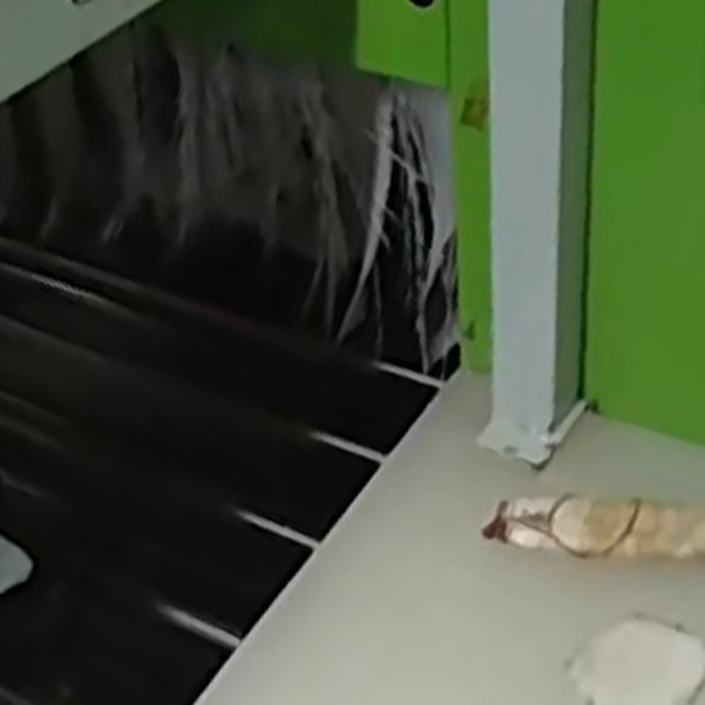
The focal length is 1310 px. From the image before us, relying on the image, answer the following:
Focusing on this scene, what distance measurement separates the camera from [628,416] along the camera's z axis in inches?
23.62

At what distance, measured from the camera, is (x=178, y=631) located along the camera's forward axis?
0.60m

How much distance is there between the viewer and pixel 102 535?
2.074ft

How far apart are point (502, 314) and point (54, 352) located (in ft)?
0.88

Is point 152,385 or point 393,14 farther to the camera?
point 152,385

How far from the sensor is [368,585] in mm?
540

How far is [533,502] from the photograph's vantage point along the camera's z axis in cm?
54.9

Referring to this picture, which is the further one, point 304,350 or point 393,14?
point 304,350

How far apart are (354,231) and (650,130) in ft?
0.64

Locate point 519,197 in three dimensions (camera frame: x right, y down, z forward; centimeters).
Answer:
(6.8, -6.3, 52.7)

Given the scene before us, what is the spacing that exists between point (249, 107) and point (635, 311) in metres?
0.22

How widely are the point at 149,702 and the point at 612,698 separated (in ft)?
0.66

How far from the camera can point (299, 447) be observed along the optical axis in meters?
0.69

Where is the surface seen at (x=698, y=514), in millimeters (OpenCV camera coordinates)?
(140, 65, 532)

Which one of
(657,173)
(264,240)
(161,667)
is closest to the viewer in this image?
(657,173)

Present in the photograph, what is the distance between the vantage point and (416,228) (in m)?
0.65

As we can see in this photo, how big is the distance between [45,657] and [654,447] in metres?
0.28

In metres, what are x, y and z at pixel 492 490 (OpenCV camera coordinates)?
(0.060, 0.058, 0.563)

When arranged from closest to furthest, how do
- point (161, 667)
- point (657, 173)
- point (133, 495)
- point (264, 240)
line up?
point (657, 173)
point (161, 667)
point (133, 495)
point (264, 240)

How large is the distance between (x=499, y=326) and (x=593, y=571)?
0.367 ft

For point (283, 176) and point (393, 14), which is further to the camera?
point (283, 176)

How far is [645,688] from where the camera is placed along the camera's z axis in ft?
1.60

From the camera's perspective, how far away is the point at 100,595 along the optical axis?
59.9cm
